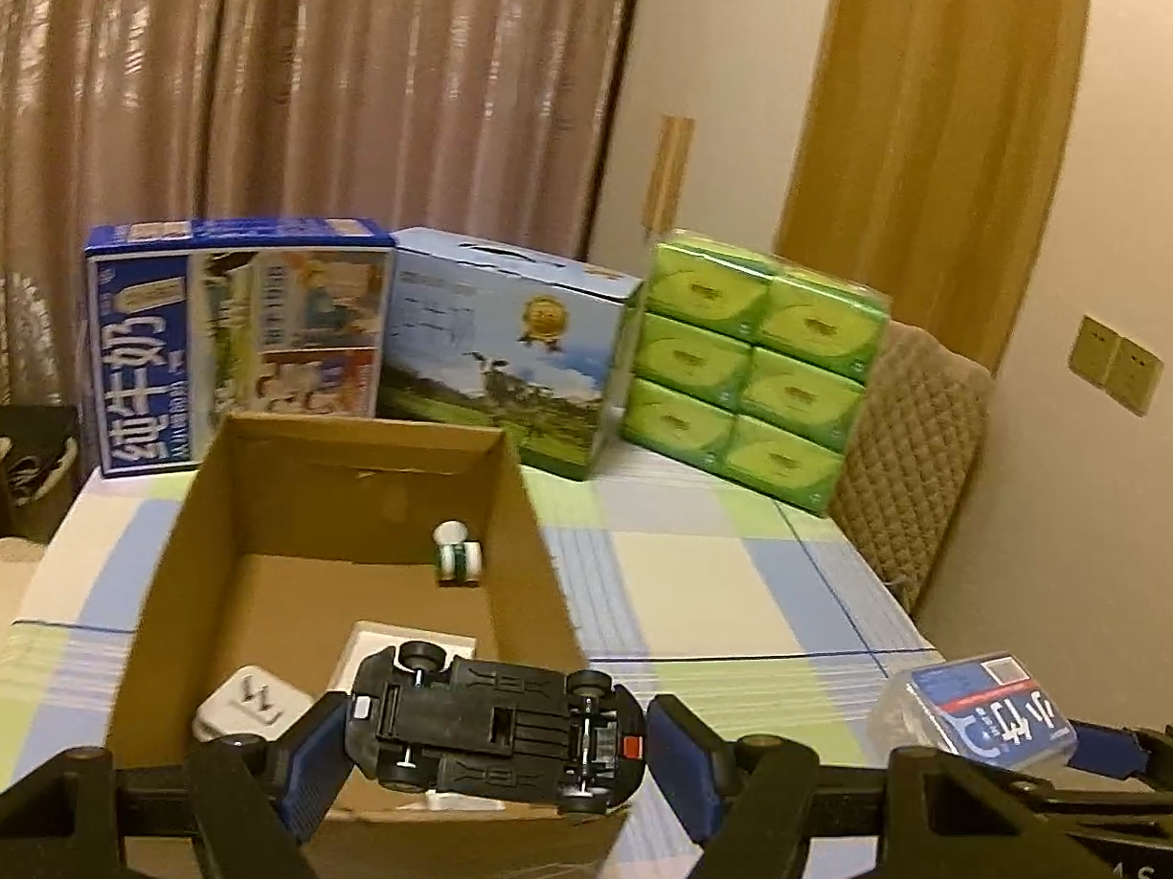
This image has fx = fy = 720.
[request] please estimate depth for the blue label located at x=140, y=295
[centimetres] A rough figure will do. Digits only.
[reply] 53
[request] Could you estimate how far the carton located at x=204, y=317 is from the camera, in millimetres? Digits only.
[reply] 566
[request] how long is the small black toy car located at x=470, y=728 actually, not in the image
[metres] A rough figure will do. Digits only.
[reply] 0.06
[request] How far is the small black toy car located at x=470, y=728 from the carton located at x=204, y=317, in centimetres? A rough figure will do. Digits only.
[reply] 55
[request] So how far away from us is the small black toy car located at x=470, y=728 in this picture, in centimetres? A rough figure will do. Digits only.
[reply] 13
